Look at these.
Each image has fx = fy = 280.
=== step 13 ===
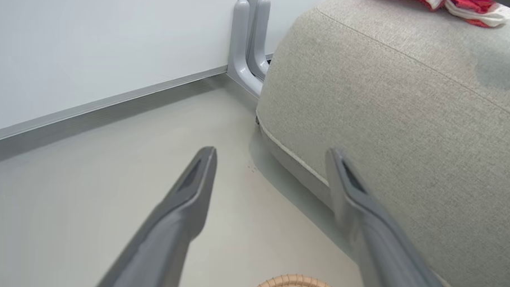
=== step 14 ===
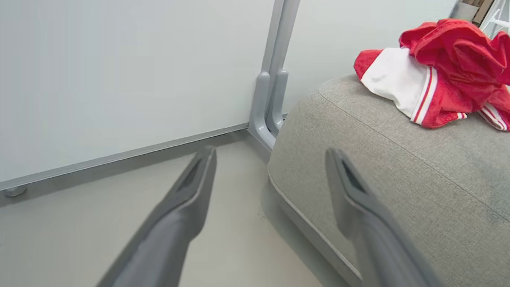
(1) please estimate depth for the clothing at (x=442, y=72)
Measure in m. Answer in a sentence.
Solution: The depth of the clothing at (x=442, y=72) is 0.387 m.
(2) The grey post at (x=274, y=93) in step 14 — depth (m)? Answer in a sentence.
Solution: Judging by eye, the grey post at (x=274, y=93) in step 14 is 0.744 m from the camera.
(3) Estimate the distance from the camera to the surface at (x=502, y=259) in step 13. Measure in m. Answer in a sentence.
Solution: The camera sees the surface at (x=502, y=259) in step 13 at a depth of 0.267 m.
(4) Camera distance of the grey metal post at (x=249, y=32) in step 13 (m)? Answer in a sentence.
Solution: The camera sees the grey metal post at (x=249, y=32) in step 13 at a depth of 0.631 m.
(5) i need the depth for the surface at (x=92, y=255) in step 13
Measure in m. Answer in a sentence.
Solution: The range from the camera to the surface at (x=92, y=255) in step 13 is 0.369 m.
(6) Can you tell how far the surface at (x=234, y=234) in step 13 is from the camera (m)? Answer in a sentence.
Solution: The distance from the camera to the surface at (x=234, y=234) in step 13 is 0.430 m.
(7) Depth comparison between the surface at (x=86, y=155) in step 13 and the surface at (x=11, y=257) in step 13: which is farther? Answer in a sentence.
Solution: Between the surface at (x=86, y=155) in step 13 and the surface at (x=11, y=257) in step 13, the greater distance from the camera belongs to the surface at (x=86, y=155) in step 13.
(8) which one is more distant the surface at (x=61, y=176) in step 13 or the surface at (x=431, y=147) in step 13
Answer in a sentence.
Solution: Comparing the surface at (x=61, y=176) in step 13 with the surface at (x=431, y=147) in step 13, the object at greater depth is the surface at (x=61, y=176) in step 13.
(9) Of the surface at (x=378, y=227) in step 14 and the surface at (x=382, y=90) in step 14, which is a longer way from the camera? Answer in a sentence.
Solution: Seen from the camera, of the surface at (x=378, y=227) in step 14 and the surface at (x=382, y=90) in step 14 the further one is the surface at (x=382, y=90) in step 14.
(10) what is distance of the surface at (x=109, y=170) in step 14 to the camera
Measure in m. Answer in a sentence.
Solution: From where the picture was taken, the surface at (x=109, y=170) in step 14 is about 0.608 m away.
